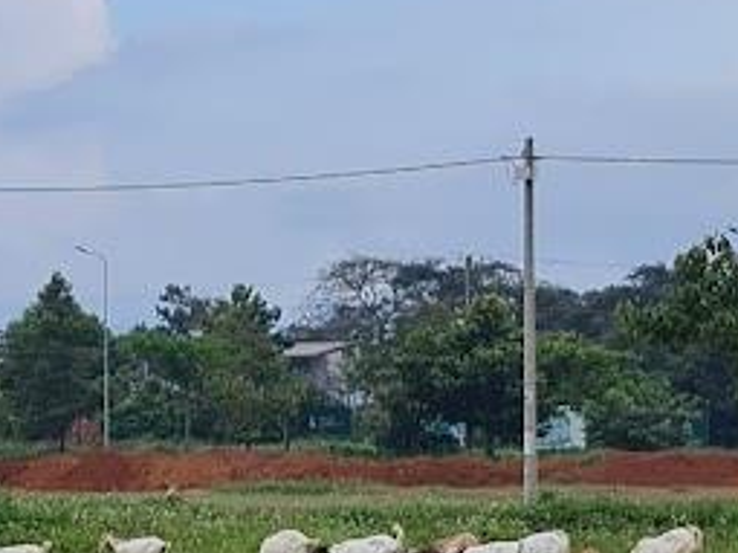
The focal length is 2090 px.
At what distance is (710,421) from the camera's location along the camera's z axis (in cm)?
7556

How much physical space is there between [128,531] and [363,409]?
41.9m

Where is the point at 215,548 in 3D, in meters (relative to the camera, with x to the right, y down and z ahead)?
(-2.40, 4.27, 32.81)

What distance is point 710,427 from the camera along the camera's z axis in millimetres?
75861

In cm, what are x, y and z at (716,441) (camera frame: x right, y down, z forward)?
(1278, 607, 7646)

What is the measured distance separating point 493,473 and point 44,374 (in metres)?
29.5

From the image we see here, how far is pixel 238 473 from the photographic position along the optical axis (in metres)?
58.3

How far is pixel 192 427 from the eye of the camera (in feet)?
258

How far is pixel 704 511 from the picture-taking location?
3665cm

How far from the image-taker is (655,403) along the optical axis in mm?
70733

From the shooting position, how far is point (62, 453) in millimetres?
71339

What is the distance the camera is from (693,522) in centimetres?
3467

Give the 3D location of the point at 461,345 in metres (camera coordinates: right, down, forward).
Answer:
(2.88, 2.15, 64.72)

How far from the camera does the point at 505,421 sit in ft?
215
